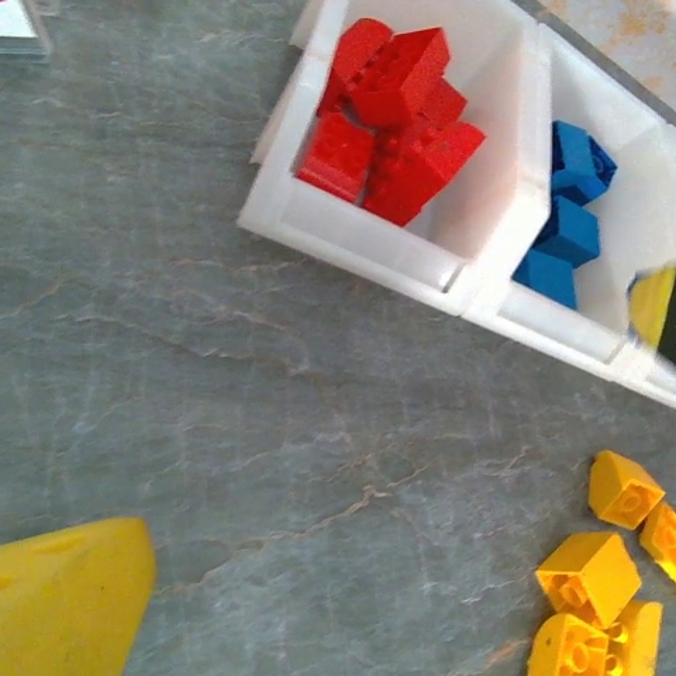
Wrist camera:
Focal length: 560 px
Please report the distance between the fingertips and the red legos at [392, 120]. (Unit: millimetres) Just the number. 251
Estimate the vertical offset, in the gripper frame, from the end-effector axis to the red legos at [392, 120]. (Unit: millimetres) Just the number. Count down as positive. -49
